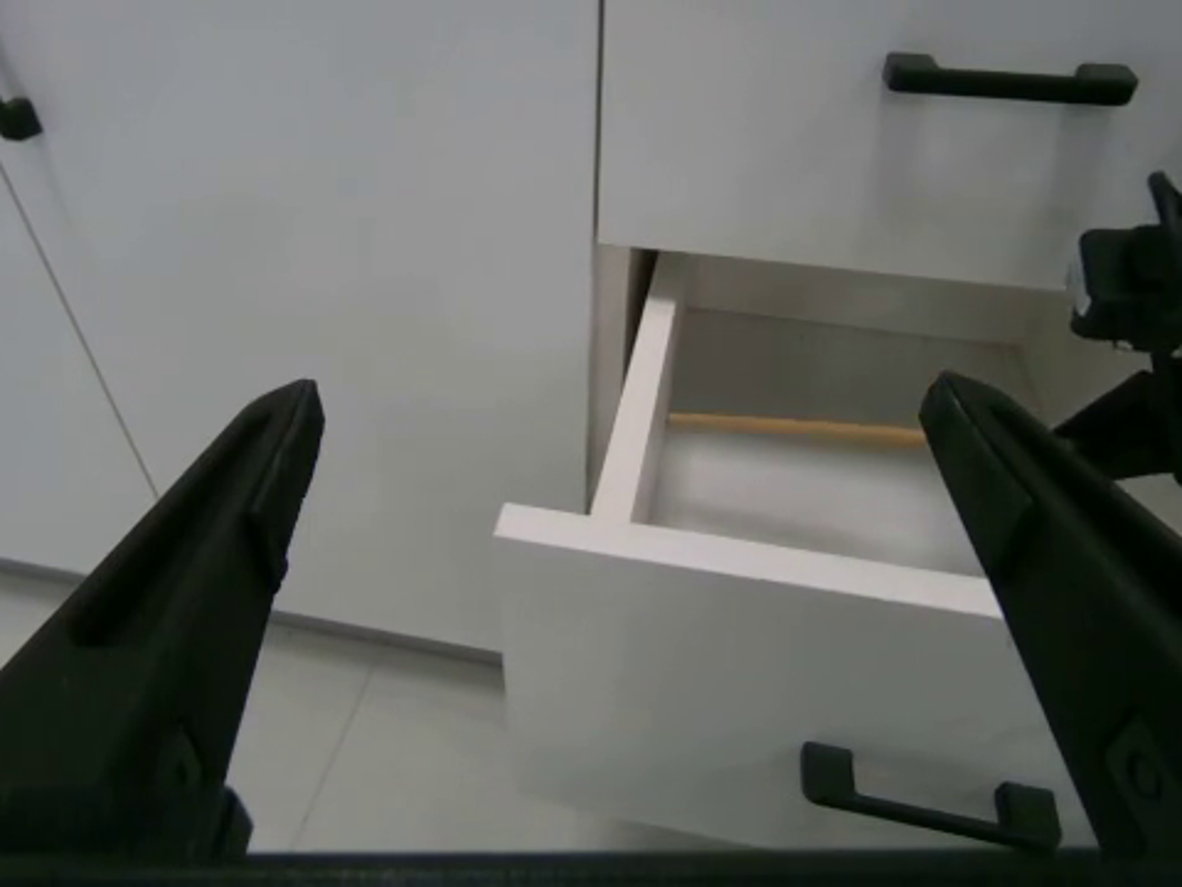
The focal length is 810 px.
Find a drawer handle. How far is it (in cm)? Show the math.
Location: (1101, 85)
Edge pixels: (884, 72), (1135, 86)
Span in pixels = sqrt((1135 - 884)**2 + (86 - 72)**2) = 251 px
Actual span ~ 10.4 cm
Depth = focal length * actual span / span in pixels = 810 * 10.4 / 251 = 33.6 cm
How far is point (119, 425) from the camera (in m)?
0.63
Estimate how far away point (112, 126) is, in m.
0.47
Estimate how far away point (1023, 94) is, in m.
0.35
